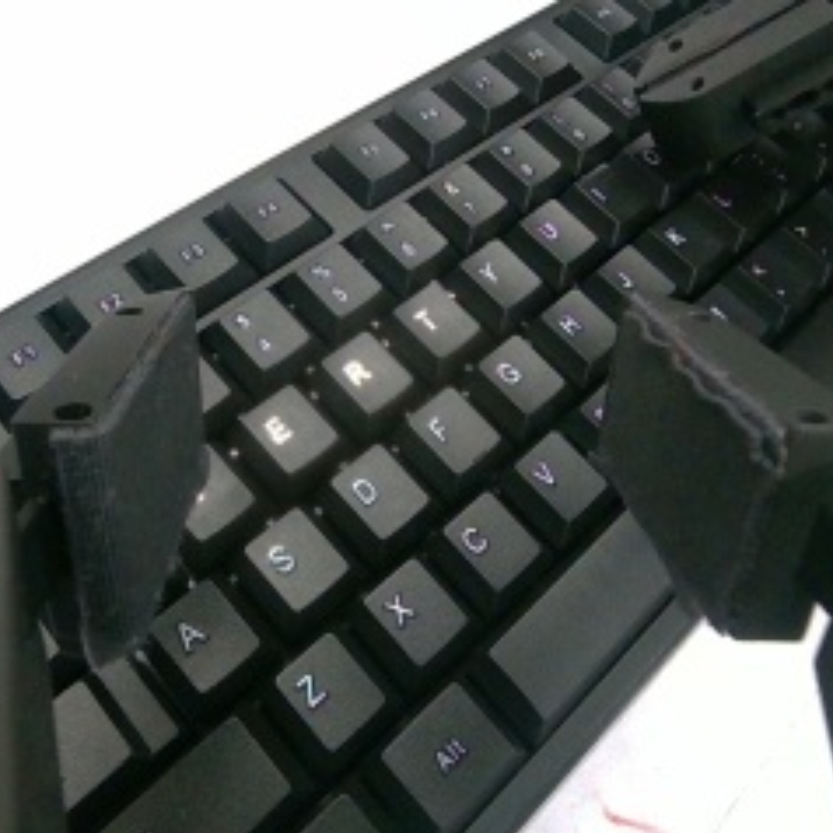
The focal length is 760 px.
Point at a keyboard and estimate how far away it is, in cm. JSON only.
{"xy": [421, 621], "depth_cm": 12.5}
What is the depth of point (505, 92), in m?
0.180
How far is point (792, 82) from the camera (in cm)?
15.6
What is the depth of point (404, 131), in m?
0.173
